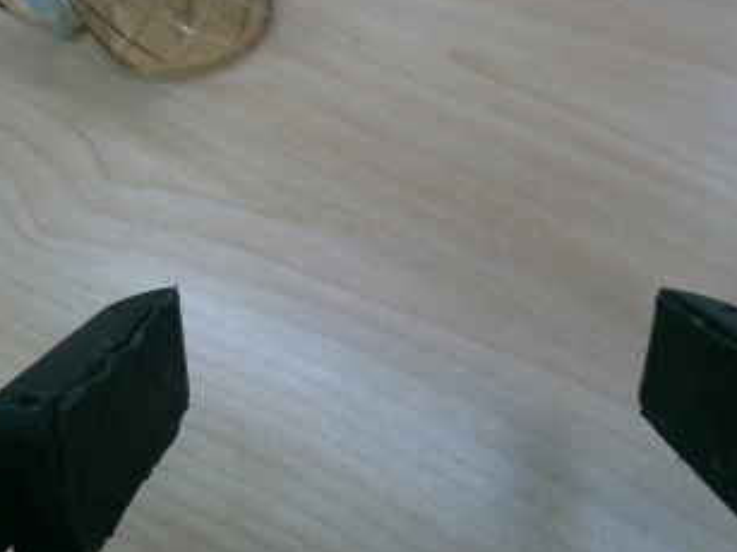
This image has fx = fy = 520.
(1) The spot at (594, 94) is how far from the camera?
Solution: 18.2 cm
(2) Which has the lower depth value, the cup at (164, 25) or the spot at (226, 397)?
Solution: the spot at (226, 397)
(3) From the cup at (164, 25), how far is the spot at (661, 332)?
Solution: 17.7 cm
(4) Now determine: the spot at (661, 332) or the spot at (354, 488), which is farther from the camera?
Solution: the spot at (354, 488)
